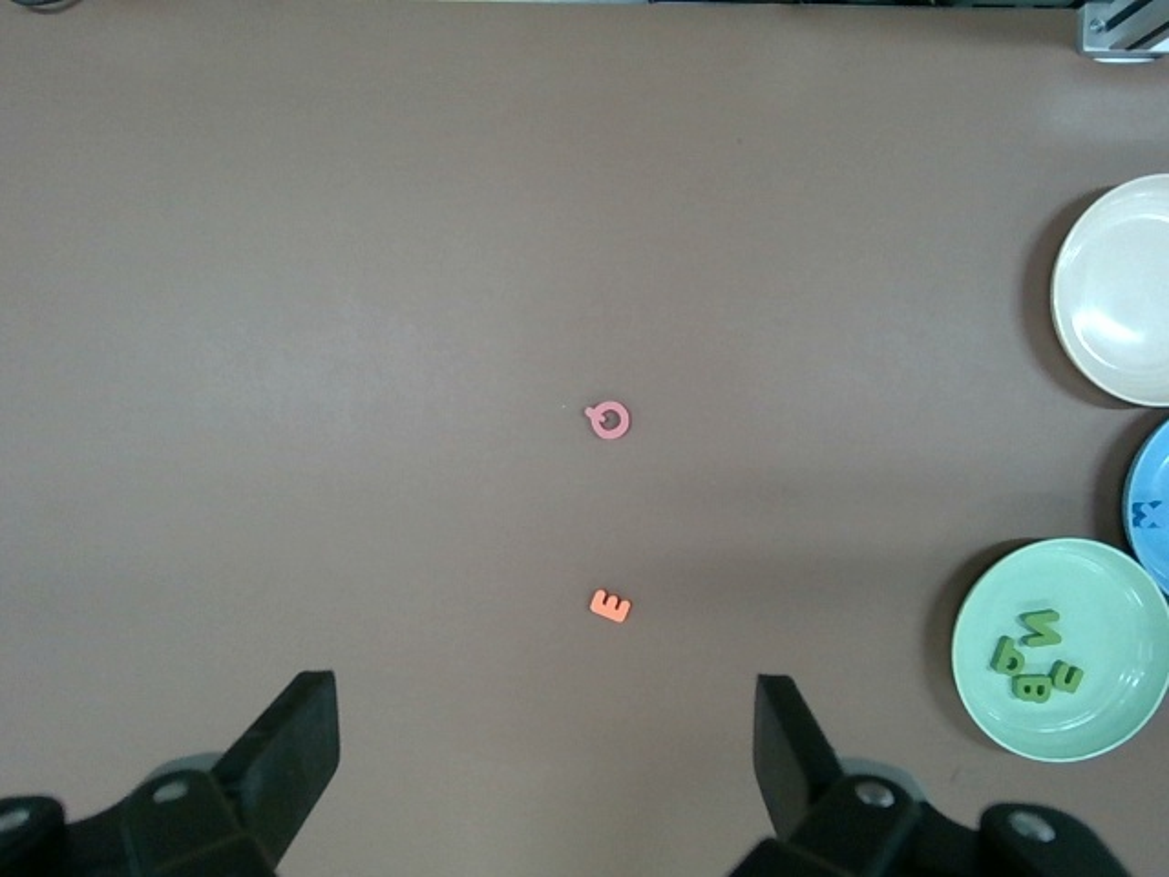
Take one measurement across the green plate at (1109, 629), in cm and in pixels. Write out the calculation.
Physical size ≈ 19.6 cm
Opposite edges: (1060, 539), (1060, 760)
Size in the image = 760 - 539 = 221 px
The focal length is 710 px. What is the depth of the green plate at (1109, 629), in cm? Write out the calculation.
Depth = focal length · physical size / size in the image = 710 · 19.6 / 221 = 63.0 cm
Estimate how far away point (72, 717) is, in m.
0.622
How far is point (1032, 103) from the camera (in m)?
0.623
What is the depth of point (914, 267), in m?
0.626
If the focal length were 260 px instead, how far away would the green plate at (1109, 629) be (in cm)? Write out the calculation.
Depth = focal length · physical size / size in the image = 260 · 19.6 / 221 = 23.1 cm
